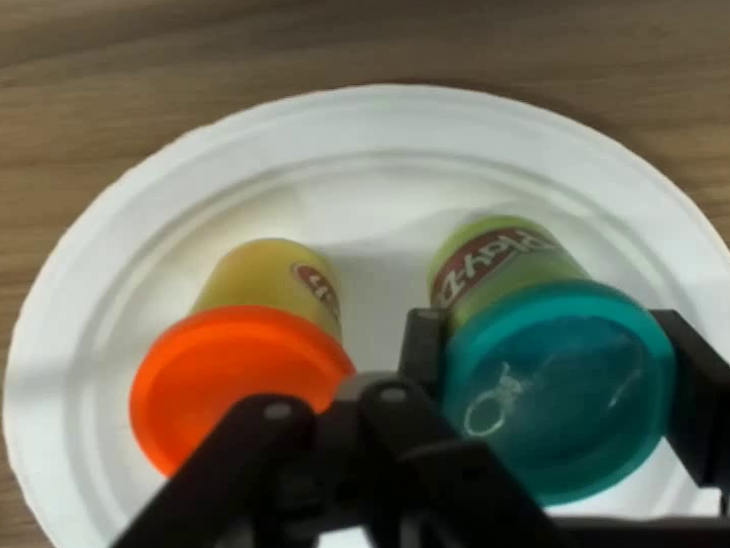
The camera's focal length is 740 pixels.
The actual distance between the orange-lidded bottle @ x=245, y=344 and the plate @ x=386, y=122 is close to 6.2 centimetres.
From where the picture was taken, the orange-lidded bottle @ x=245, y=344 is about 15.9 centimetres away.
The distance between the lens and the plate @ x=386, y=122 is 17.8 centimetres.
